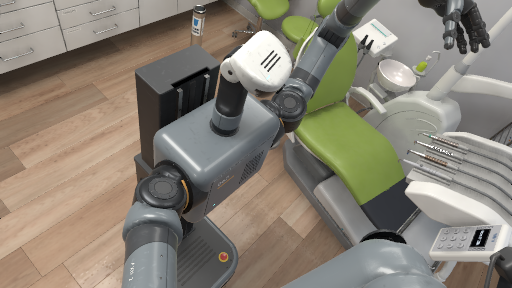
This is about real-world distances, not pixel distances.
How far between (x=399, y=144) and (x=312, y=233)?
0.823 meters

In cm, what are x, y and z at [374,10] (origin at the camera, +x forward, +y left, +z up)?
(241.7, -88.7, 100.0)

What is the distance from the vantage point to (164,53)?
2686mm

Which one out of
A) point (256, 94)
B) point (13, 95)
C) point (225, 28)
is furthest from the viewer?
point (225, 28)

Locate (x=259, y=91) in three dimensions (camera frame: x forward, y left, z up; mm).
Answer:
(552, -6, 90)

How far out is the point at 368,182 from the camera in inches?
71.62

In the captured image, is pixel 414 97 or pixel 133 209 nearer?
pixel 133 209

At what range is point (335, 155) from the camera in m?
1.847

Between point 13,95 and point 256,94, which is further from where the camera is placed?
point 13,95

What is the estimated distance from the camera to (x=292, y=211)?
2083 millimetres

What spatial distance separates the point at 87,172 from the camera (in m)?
1.917

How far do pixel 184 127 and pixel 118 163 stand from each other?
57.92 inches

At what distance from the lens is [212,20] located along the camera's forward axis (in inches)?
122.90

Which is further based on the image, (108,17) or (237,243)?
(108,17)

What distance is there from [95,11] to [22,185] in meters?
1.139

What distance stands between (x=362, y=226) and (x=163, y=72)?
163.5 cm

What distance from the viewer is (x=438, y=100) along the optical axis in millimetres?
1913

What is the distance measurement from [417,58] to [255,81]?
226.9cm

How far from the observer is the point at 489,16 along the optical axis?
6.503 feet

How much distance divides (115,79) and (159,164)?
1960 millimetres

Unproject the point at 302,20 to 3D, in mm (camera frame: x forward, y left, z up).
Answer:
(2573, -371, 985)

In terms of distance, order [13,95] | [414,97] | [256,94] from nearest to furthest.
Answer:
[256,94] → [414,97] → [13,95]

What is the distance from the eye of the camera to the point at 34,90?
2.171 m
